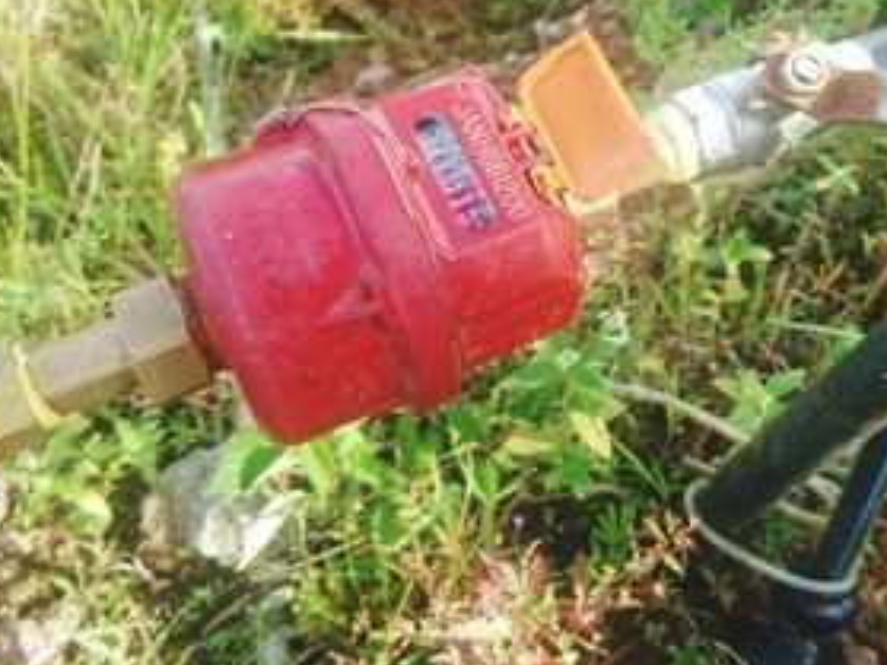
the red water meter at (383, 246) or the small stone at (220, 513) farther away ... the small stone
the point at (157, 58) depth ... 70.2 centimeters
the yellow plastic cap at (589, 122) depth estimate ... 35.4 centimeters
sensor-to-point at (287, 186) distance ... 34.0 centimeters
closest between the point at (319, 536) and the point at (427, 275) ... the point at (427, 275)
